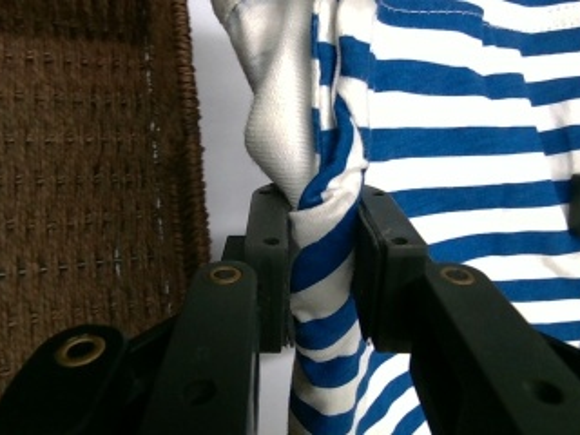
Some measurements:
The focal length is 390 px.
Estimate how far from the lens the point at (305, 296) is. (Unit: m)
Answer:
0.088 meters
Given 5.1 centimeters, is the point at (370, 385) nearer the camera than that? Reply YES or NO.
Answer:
NO
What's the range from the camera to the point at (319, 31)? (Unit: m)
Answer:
0.081 meters
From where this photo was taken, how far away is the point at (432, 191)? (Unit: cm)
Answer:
11.7 centimeters
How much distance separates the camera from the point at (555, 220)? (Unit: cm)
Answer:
13.1 centimeters
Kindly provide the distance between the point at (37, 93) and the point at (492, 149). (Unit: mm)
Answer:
252 millimeters
